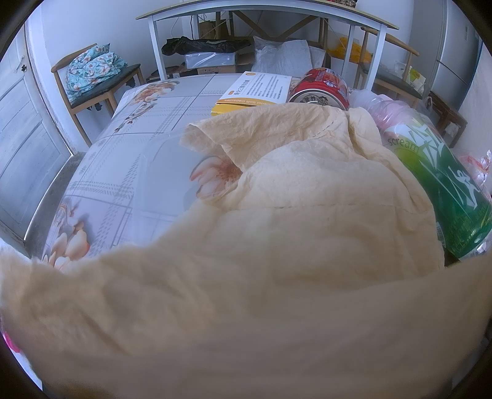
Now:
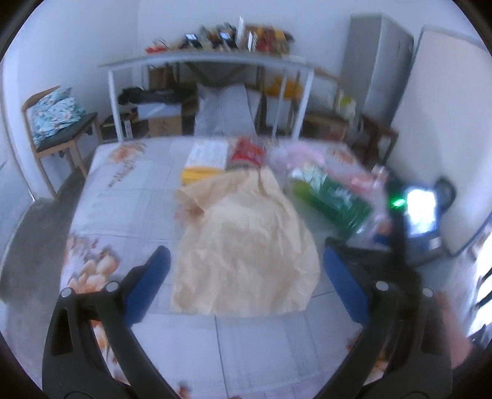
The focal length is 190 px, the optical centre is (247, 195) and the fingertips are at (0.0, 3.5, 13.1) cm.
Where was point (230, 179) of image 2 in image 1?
[294, 116]
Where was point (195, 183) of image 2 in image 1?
[225, 116]
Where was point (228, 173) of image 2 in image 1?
[291, 106]
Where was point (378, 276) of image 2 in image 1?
out of view
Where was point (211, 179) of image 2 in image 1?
[257, 112]
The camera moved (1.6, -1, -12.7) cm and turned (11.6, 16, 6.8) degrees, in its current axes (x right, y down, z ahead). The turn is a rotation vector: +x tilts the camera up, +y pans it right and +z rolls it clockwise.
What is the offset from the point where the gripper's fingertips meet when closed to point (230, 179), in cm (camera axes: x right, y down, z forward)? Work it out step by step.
Match in image 1: (294, 116)
Lens distortion: too large to triangulate
Estimated depth ≈ 26.0 cm
Right of the camera = (x - centre x) * depth / focal length = (230 - 247) * 26.0 / 190 = -2.3 cm
Down from the camera = (y - centre y) * depth / focal length = (179 - 195) * 26.0 / 190 = -2.2 cm
Offset = (right, down, depth) - fingertips = (-2.3, -2.2, 26.0) - (0.0, 3.5, 13.1) = (-2.3, -5.7, 12.9) cm
Would closing now pinch that exact spot? no
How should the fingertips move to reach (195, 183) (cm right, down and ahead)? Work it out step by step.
Match in image 1: (225, 116)
Lens distortion: small
With the camera's turn undone = (225, 116) rotated by (-11.6, -16, -6.8) degrees = (164, 160)
Shift in x = 164 - 195 = -31 px
Pixels from centre = 164 - 247 = -83 px
Depth = (focal length * move right - pixels from centre * move ahead) / shift = (190 * 1.6 - (-83) * (-12.7)) / (-31) = (304 - 1054.1) / (-31) = -750.1 / (-31) = 24.2 cm
Right of the camera ≈ -6.8 cm
Down from the camera ≈ -1.6 cm
Offset = (right, down, depth) - fingertips = (-6.8, -1.6, 24.2) - (0.0, 3.5, 13.1) = (-6.8, -5.1, 11.1) cm
Would closing now pinch that exact spot? no
